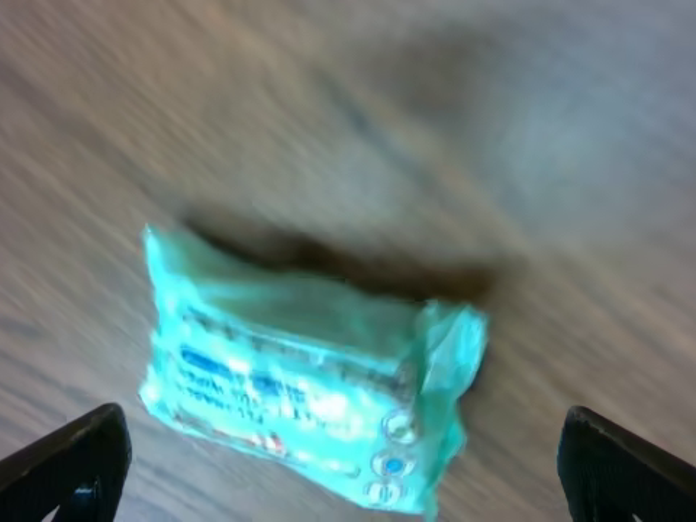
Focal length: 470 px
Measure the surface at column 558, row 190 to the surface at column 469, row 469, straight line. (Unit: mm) 108 mm
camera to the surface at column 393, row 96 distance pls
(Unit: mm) 152 mm
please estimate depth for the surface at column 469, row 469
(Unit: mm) 180 mm
